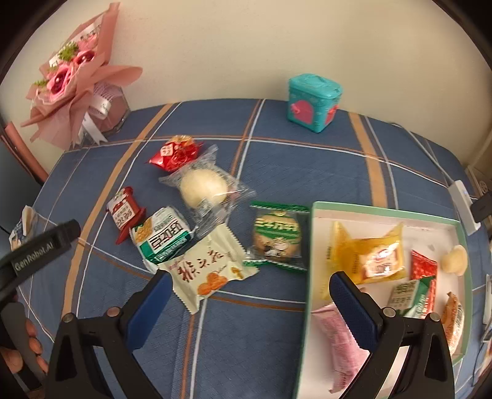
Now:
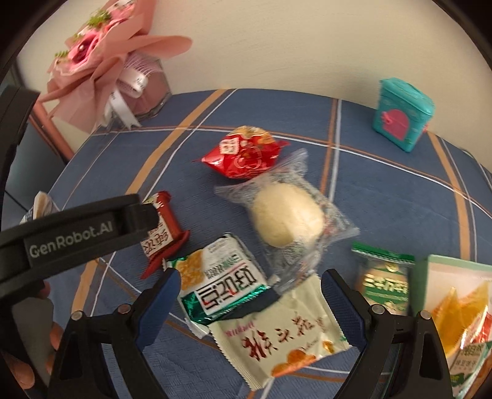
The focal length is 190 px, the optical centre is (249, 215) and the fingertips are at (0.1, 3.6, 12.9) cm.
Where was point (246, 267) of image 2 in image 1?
[177, 222]
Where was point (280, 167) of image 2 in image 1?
[195, 159]
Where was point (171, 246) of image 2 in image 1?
[134, 218]
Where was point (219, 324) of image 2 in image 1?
[164, 264]
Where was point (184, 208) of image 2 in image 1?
[142, 195]
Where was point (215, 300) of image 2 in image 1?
[159, 243]
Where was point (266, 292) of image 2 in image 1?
[191, 236]
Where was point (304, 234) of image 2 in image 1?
[208, 196]
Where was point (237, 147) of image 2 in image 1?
[171, 150]
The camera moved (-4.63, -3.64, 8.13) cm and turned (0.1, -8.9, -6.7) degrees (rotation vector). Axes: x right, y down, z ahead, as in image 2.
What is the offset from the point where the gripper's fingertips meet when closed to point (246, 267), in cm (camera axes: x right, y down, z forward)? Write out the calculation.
In image 1: (177, 222)
Lens distortion: small
Without the rotation = (177, 222) rotated by (-0.1, 8.9, 6.7) degrees = (209, 216)
Shift in y = 216 - 267 = -51 px
Pixels from centre = 216 - 215 = 1 px
Depth = (focal length × move down - pixels from centre × move ahead) / shift = (190 × (-3.64) - 1 × 8.13) / (-51) = (-691.6 - 8.13) / (-51) = -699.73 / (-51) = 13.7 cm
Right of the camera = (x - centre x) × depth / focal length = (246 - 249) × 13.7 / 190 = -0.2 cm
Down from the camera = (y - centre y) × depth / focal length = (267 - 215) × 13.7 / 190 = 3.7 cm
From the fingertips = (right, down, depth) - fingertips = (-0.2, 3.7, 13.7) - (0.1, 3.6, 12.9) = (-0.3, 0.1, 0.8) cm
Between the fingers? maybe
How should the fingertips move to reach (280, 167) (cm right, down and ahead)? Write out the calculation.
In image 1: (195, 159)
Lens distortion: too large to triangulate
Depth by eye ≈ 14.5 cm
Right of the camera ≈ 2.5 cm
Down from the camera ≈ -3.9 cm
From the fingertips = (right, down, depth) - fingertips = (2.5, -3.9, 14.5) - (0.1, 3.6, 12.9) = (2.4, -7.5, 1.6) cm
Between the fingers? no
